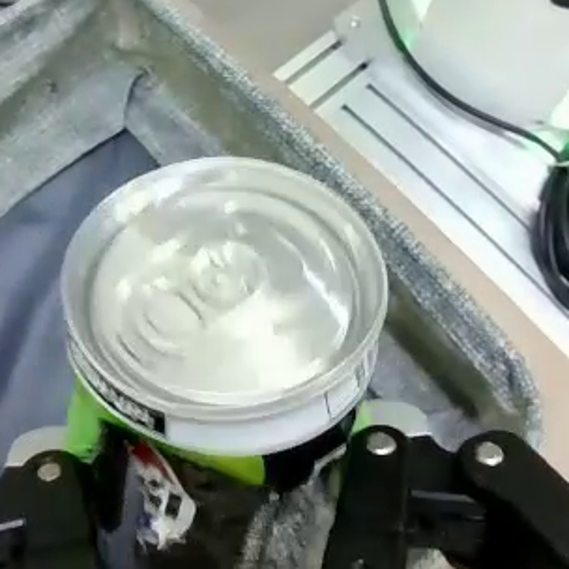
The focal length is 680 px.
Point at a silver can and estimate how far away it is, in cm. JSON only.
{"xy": [227, 283], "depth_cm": 11.3}
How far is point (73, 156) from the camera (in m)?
0.345
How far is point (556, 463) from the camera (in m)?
0.274
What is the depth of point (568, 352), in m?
0.422
